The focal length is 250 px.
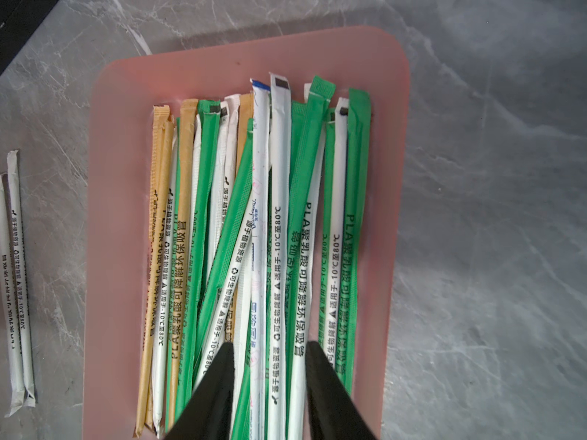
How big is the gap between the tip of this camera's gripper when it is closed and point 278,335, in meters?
0.057

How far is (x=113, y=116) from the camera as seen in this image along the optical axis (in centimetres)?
16.1

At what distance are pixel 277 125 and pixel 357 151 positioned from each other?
0.049m

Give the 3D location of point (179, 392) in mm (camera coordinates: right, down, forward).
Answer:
(-80, 113, 167)

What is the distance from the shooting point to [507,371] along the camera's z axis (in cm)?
14.4

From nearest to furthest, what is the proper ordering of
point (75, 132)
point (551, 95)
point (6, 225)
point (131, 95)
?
point (551, 95)
point (131, 95)
point (75, 132)
point (6, 225)

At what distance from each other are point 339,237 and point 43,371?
12.41 inches

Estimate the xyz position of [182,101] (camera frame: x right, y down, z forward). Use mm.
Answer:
(-81, -81, 171)

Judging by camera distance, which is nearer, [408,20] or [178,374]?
[408,20]

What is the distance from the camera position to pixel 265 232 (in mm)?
149

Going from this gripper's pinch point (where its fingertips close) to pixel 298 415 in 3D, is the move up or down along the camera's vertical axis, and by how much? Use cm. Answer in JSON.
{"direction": "down", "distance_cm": 6.8}

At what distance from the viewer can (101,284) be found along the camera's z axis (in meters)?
0.165

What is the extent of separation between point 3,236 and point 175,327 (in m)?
0.225

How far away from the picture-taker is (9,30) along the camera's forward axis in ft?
0.656

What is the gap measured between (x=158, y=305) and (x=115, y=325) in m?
0.032

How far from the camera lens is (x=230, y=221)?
157mm

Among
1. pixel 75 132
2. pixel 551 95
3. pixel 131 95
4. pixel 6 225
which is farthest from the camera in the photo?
pixel 6 225

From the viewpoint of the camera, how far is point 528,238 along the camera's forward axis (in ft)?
0.457

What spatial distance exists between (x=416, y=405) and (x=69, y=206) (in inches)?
12.06

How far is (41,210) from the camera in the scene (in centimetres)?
21.8

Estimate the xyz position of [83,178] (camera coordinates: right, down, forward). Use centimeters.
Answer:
(-19.0, -3.5, 20.4)

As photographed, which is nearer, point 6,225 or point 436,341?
point 436,341

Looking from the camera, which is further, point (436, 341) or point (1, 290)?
point (1, 290)

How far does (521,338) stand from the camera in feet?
0.465

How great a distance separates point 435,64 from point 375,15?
45 millimetres

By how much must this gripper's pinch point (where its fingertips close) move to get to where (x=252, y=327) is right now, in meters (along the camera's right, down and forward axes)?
(-0.018, 0.014, 0.058)

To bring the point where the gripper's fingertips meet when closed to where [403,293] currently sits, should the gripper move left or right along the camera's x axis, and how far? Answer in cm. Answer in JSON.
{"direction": "right", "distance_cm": 7.2}
